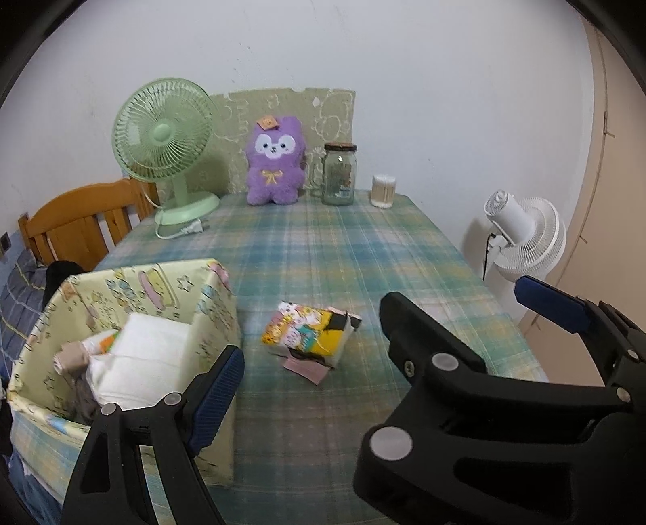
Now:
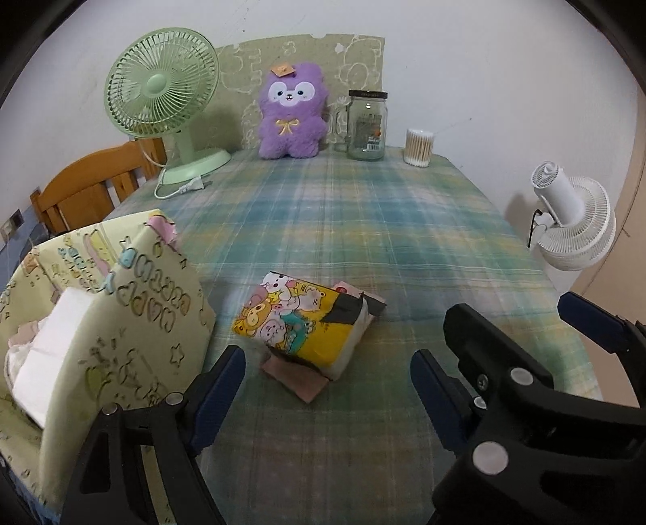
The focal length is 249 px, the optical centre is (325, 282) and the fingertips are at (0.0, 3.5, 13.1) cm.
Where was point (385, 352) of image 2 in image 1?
[364, 350]
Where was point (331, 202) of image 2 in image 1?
[314, 246]
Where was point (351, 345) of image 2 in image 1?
[342, 345]
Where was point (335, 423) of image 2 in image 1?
[337, 396]
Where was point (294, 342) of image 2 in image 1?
[308, 344]
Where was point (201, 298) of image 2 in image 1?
[236, 321]
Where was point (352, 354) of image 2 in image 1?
[342, 352]
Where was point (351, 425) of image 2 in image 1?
[348, 396]
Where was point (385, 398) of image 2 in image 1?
[368, 379]
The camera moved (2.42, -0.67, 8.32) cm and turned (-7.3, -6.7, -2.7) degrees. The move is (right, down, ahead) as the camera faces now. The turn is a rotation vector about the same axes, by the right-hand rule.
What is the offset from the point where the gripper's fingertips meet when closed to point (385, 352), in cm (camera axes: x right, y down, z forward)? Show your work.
Same point in image 1: (364, 350)
Lens distortion: small
With the camera's turn undone = (364, 350) rotated by (7.3, 6.7, 2.7) degrees = (391, 321)
Disparity in y = 321 - 352 = -31 px
Pixels from centre = 321 - 282 = 39 px
Depth = (focal length * move down - pixels from centre * move ahead) / disparity = (249 * (-0.67) - 39 * 8.32) / (-31) = (-166.83 - 324.48) / (-31) = -491.31 / (-31) = 15.8 cm
Right of the camera ≈ 4.0 cm
Down from the camera ≈ 4.7 cm
From the fingertips = (right, down, depth) - fingertips = (4.0, 4.7, 15.8) - (0.0, 3.5, 13.1) = (4.0, 1.2, 2.7) cm
Between the fingers? no
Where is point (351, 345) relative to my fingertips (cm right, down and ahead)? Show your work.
Same point in image 1: (342, 345)
Lens distortion: small
With the camera's turn undone = (342, 345) rotated by (7.3, 6.7, 2.7) degrees = (369, 314)
Disparity in y = 314 - 345 = -31 px
Pixels from centre = 314 - 282 = 32 px
Depth = (focal length * move down - pixels from centre * move ahead) / disparity = (249 * (-0.67) - 32 * 8.32) / (-31) = (-166.83 - 266.24) / (-31) = -433.07 / (-31) = 14.0 cm
Right of the camera = (x - centre x) * depth / focal length = (351 - 325) * 14.0 / 249 = 1.5 cm
Down from the camera = (y - centre y) * depth / focal length = (345 - 282) * 14.0 / 249 = 3.5 cm
From the fingertips = (right, down, depth) - fingertips = (1.5, 3.5, 14.0) - (0.0, 3.5, 13.1) = (1.5, 0.0, 0.9) cm
Between the fingers? maybe
